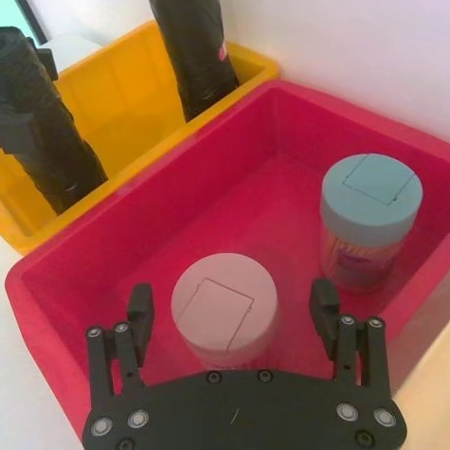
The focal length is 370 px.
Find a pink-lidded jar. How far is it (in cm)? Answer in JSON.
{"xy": [225, 313], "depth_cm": 16.4}
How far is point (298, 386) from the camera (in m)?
0.11
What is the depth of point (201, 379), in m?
0.11
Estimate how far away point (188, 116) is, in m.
0.31
